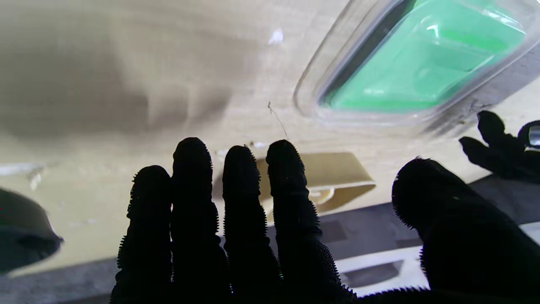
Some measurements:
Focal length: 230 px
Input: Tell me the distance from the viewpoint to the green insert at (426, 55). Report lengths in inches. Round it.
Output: 6in
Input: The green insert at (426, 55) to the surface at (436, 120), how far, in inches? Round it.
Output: 5in
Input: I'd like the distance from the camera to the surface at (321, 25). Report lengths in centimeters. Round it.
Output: 12cm
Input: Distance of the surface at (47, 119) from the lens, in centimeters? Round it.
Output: 13cm
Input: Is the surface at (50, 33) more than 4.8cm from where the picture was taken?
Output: Yes
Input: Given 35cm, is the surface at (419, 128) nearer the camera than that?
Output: Yes
